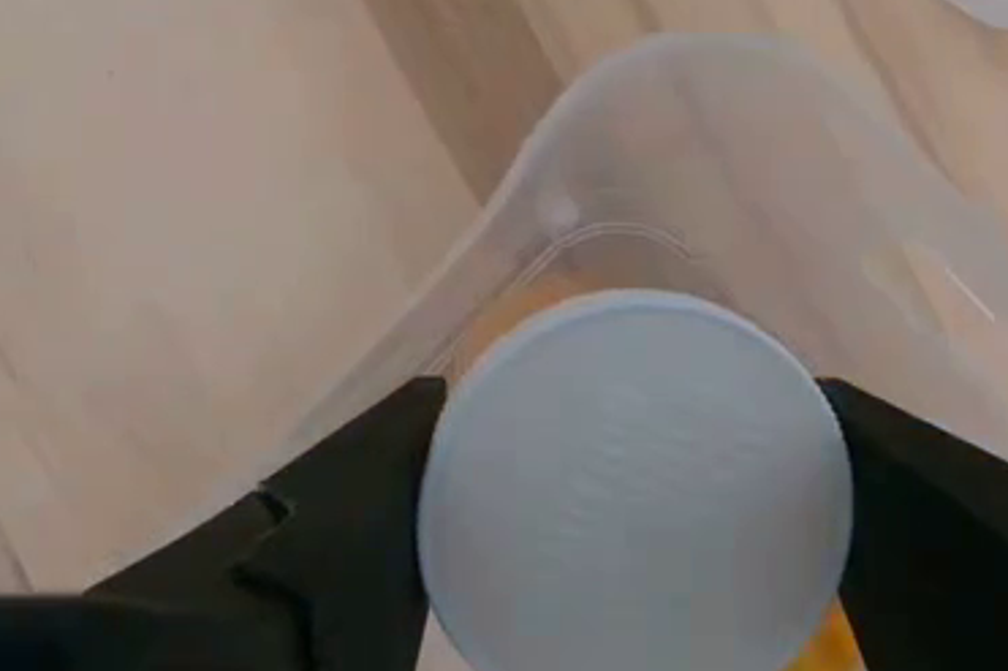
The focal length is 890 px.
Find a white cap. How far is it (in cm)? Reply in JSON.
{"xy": [634, 487], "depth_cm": 8.3}
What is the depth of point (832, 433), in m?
0.09
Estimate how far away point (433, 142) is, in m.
0.18
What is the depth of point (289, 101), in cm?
17.8
